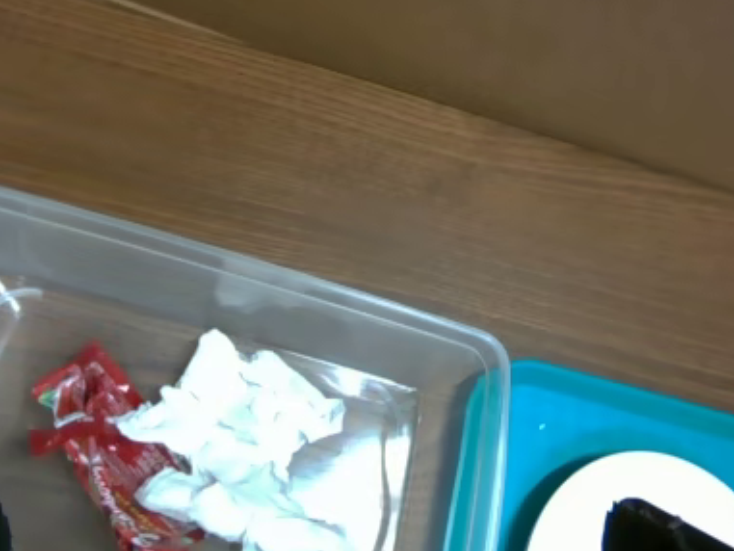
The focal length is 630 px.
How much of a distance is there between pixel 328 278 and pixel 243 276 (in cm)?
12.1

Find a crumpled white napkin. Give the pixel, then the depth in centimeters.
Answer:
(247, 432), 36.6 centimeters

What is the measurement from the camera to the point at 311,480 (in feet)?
1.24

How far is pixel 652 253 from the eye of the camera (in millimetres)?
520

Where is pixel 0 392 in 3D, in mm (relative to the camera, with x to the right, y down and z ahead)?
(-217, 69, 349)

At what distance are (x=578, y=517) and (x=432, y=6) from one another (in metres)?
0.36

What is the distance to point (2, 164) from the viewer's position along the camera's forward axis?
40.3cm

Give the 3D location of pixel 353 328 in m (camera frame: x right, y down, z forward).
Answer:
(-0.008, 0.030, 0.355)

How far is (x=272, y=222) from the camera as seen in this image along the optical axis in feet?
1.45

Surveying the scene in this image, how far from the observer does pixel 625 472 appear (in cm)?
42.3

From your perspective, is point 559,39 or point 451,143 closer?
point 559,39

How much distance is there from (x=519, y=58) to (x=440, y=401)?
0.840 feet

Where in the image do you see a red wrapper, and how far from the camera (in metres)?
(104, 463), 0.318 metres

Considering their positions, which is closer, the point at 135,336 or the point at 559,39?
the point at 135,336

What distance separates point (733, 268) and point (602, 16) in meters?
0.24

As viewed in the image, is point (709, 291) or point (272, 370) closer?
point (272, 370)

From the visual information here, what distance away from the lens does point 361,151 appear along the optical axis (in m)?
0.48

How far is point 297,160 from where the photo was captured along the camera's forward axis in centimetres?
46.5

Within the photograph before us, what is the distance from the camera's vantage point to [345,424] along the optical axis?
397mm
